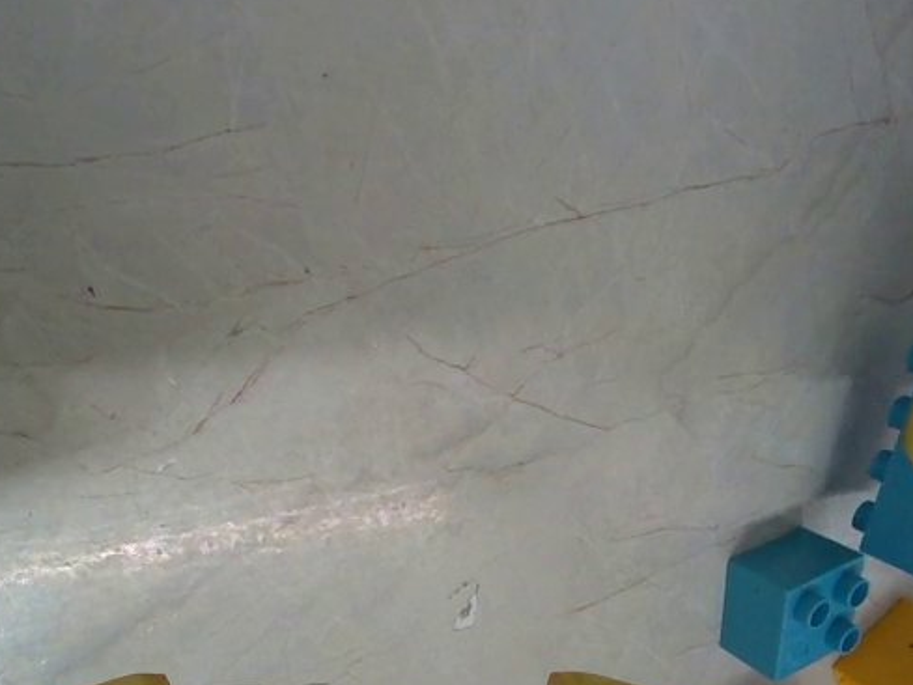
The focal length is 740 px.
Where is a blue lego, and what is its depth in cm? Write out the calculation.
Location: (796, 594)
Edge pixels: (768, 543), (817, 660)
Size in pixels = √((817 - 768)² + (660 - 543)²) = 127 px
Real size ≈ 3.6 cm
Distance from the camera = focal length · real size / size in pixels = 740 · 3.6 / 127 = 21.0 cm
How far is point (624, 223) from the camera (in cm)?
15.7
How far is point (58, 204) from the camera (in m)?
0.11
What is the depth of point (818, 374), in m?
0.20
